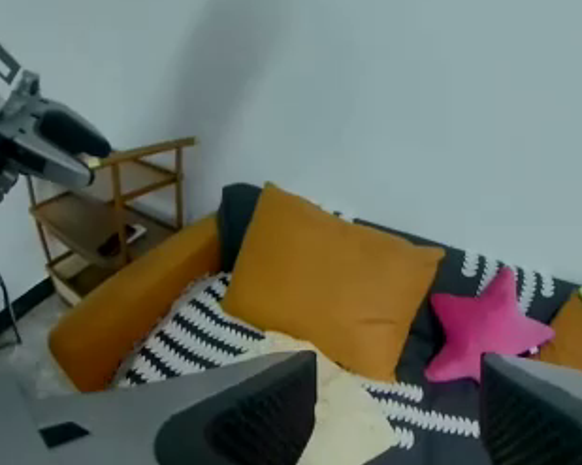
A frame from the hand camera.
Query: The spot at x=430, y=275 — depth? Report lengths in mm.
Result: 689
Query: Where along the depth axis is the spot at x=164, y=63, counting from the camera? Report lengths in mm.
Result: 951
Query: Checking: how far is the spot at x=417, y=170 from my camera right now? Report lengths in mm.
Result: 747
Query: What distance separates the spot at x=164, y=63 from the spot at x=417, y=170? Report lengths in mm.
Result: 949
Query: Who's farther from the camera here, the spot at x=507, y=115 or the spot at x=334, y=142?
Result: spot at x=334, y=142
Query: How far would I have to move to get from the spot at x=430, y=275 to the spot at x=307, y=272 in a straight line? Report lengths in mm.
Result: 327
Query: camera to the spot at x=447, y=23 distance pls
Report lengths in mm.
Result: 529
